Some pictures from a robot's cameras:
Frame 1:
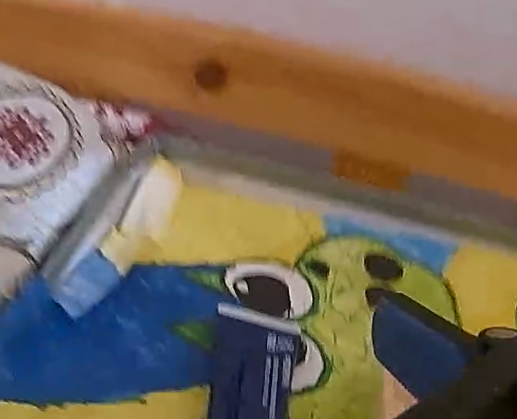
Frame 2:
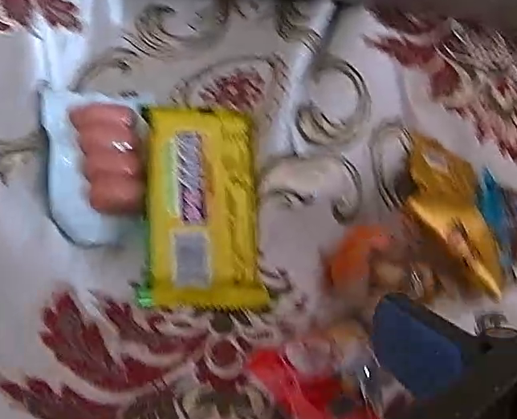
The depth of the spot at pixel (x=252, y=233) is 287 mm.
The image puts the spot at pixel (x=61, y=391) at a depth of 211 mm.
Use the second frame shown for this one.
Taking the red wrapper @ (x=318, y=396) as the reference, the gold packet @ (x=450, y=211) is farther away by 59 mm.
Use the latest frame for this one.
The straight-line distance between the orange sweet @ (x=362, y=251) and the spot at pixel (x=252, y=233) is 54 mm.
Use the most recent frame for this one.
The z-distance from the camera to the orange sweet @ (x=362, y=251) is 278 mm.
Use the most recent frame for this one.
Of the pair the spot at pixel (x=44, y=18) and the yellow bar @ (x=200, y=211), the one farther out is the spot at pixel (x=44, y=18).
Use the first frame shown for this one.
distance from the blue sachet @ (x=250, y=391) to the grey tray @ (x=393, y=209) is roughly 161 mm
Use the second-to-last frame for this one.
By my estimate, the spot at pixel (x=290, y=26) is 398 mm from the camera.
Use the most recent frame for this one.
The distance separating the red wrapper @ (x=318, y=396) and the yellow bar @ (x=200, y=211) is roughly 107 mm.
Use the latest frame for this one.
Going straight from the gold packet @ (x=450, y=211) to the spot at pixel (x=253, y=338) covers 112 mm.
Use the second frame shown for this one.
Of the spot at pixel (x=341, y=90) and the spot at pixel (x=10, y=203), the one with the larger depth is the spot at pixel (x=341, y=90).
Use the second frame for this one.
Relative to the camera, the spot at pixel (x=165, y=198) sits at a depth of 280 mm.
